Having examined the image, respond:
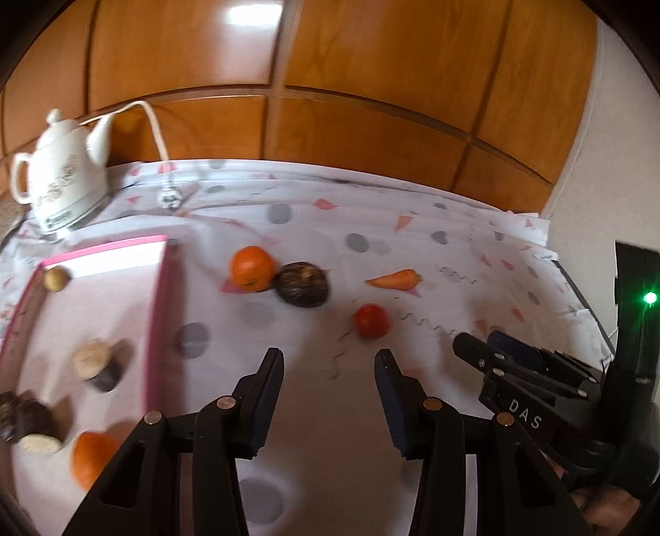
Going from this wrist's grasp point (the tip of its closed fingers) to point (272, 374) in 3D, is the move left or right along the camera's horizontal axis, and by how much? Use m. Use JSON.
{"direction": "left", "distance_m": 0.022}

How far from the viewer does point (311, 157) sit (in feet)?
1.304

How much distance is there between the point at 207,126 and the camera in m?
0.322

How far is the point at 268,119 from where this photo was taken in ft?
1.123

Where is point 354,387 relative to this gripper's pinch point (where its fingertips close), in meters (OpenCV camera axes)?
(0.019, 0.036, 0.039)

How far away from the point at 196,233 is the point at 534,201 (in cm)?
78.3

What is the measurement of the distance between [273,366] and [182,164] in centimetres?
38.2

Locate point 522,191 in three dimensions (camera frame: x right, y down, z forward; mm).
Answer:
(503, -248, 477)

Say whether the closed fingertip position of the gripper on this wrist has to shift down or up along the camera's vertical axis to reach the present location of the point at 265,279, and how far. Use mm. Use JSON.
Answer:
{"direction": "up", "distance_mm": 42}

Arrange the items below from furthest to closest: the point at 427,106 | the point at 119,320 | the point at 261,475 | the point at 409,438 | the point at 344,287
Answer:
the point at 427,106
the point at 344,287
the point at 119,320
the point at 261,475
the point at 409,438

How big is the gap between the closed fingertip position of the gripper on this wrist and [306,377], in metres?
0.049

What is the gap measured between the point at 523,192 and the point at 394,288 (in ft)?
1.819

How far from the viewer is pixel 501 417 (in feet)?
0.202

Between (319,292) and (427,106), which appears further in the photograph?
(427,106)

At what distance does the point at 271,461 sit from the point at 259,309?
11.8 cm

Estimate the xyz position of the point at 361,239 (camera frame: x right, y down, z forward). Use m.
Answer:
(0.041, -0.059, 0.305)

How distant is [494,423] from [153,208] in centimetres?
39.5

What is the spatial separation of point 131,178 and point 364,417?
18.68 inches

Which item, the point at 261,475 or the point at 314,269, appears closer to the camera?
the point at 261,475

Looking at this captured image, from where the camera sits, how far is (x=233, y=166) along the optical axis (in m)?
0.348

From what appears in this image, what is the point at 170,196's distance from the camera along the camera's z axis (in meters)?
0.272

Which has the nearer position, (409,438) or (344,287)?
(409,438)

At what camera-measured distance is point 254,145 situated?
1.197 feet

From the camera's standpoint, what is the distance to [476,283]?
0.298 metres

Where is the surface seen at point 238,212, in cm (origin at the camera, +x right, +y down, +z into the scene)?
(-10.5, -8.9, 27.9)

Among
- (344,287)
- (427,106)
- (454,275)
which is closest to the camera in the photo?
(344,287)

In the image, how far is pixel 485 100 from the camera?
0.318 m
